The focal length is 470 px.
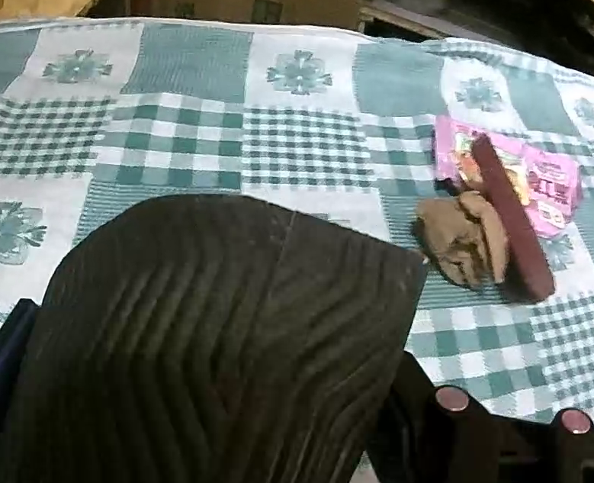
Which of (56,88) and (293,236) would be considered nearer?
(293,236)

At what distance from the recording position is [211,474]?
0.214 feet

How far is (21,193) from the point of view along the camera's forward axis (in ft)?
0.688

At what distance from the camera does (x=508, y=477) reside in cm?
7.5

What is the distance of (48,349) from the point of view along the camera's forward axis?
2.94 inches

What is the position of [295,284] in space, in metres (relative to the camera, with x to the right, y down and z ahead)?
(0.000, 0.007, 0.082)

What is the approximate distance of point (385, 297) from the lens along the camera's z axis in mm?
89

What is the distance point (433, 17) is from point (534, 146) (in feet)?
1.902

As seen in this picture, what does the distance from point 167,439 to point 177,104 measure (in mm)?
245

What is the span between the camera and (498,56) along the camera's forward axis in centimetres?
39.2

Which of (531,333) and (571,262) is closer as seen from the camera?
(531,333)

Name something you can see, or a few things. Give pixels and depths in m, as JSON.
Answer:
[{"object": "black tub", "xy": [204, 426], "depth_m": 0.068}]

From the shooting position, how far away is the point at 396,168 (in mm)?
284

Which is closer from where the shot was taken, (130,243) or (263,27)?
(130,243)

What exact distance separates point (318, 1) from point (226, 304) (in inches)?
24.76

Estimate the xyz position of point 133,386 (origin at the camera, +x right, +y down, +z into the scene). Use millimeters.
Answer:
(-25, 23, 69)

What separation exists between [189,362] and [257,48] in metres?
0.296

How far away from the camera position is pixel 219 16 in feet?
2.137
